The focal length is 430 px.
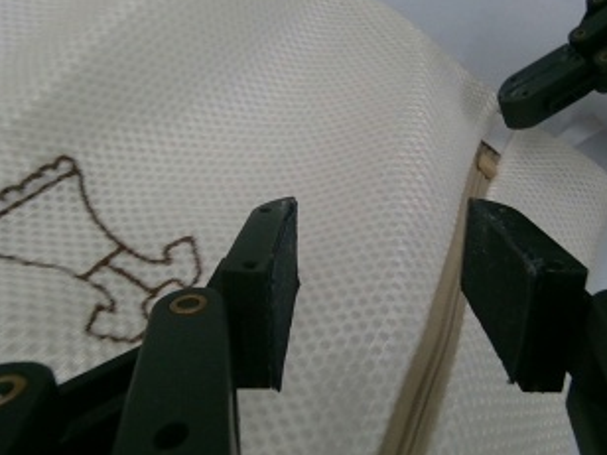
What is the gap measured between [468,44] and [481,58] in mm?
12

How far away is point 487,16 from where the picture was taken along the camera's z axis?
27.4 cm

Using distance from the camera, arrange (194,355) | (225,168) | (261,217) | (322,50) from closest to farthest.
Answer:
(194,355)
(261,217)
(225,168)
(322,50)

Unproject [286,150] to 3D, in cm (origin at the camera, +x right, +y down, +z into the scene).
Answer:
(-0.7, -3.4, 19.1)

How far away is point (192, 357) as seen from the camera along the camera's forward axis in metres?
0.063

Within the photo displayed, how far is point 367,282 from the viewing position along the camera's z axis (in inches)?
6.21

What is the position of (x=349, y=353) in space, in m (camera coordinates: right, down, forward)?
(0.016, 0.043, 0.145)

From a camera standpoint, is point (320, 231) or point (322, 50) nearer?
point (320, 231)

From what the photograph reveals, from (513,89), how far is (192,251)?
170 millimetres

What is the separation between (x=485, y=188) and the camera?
0.208 metres

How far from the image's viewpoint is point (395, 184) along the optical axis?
180 mm

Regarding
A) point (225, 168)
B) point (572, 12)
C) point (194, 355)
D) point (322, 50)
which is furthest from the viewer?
point (572, 12)

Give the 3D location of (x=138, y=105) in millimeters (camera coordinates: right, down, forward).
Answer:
(-66, -49, 178)

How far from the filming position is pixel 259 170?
0.184 metres

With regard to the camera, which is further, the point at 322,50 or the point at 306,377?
the point at 322,50

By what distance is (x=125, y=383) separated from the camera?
0.074 metres

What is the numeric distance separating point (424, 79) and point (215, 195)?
12.3 cm

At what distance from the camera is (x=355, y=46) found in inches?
8.91

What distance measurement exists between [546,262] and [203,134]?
0.148 m

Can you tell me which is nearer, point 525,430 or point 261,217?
point 261,217

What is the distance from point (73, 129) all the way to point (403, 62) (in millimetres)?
155

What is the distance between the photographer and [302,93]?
0.209 m

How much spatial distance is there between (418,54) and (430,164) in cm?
7.0
